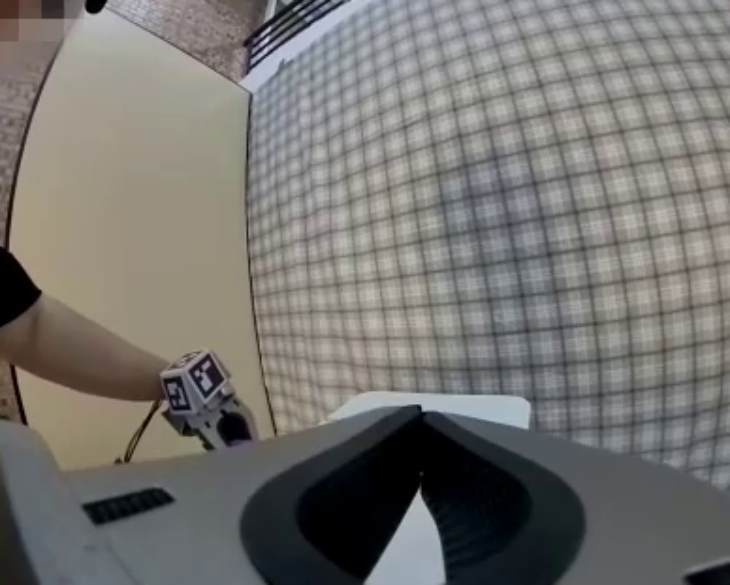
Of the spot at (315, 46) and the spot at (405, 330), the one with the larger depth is the spot at (315, 46).
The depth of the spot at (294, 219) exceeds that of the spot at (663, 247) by 63.9cm.
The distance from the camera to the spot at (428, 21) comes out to 63.6cm.
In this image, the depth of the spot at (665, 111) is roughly 32.9cm.
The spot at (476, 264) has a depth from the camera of 62.1cm.
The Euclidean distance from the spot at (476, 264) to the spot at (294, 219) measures 68.0cm.
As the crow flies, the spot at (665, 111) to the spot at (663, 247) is 32.2cm.
